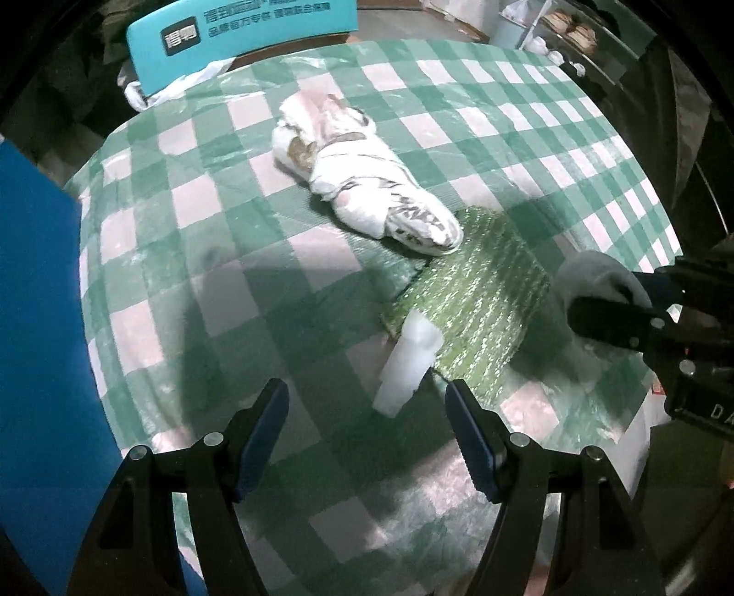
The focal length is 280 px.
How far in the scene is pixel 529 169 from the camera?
7.64 inches

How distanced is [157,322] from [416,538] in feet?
0.596

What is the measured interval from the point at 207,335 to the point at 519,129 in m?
0.308

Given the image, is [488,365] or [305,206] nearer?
[488,365]

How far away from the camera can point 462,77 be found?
0.657 feet

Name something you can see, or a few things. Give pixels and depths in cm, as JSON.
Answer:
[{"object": "green bubble wrap", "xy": [481, 293], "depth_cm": 14.5}]

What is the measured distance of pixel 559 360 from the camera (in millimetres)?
148

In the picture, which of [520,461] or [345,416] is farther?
[345,416]

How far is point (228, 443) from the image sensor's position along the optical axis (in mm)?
70

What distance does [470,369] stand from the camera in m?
0.134

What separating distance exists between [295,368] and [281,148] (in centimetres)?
11.9

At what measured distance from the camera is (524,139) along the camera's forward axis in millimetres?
201

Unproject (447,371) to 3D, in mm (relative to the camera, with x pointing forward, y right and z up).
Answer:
(134, 41, -31)

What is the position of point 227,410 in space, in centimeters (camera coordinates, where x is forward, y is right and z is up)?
(12.0, -6.8, -5.0)

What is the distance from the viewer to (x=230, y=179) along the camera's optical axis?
151 millimetres

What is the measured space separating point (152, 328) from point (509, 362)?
19.9 centimetres

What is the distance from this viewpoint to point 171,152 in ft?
0.471

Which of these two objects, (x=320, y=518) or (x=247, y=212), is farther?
(x=247, y=212)
